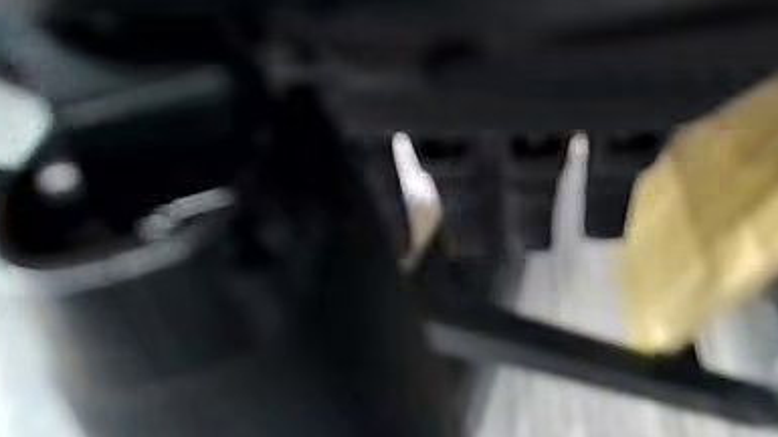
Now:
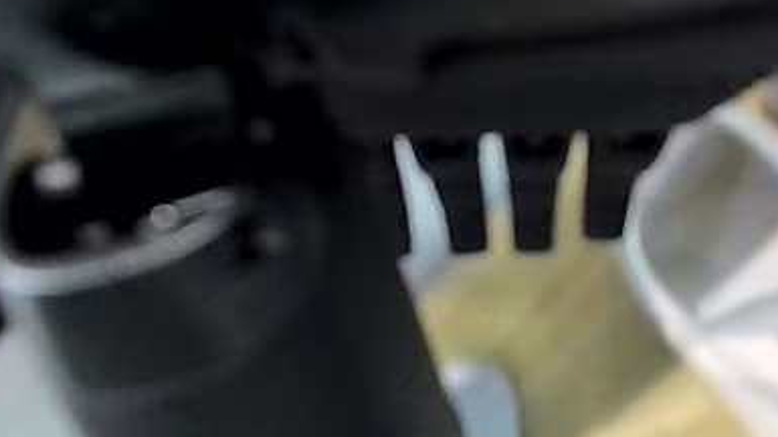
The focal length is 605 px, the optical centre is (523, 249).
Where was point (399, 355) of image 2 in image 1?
on the gripper
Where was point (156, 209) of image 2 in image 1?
on the gripper
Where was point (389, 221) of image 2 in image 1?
on the gripper
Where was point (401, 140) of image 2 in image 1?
on the gripper
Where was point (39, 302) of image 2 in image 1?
on the gripper
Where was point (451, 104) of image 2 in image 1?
on the gripper
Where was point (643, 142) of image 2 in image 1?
on the gripper
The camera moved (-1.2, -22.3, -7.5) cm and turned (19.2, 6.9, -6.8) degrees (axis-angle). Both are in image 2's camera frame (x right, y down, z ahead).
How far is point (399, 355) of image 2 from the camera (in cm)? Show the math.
Same point in image 1: it moves with the camera, so can't triangulate
Estimated depth ~ 6.9 cm
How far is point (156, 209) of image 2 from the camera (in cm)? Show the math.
Same point in image 1: it moves with the camera, so can't triangulate
Estimated depth ~ 5.7 cm
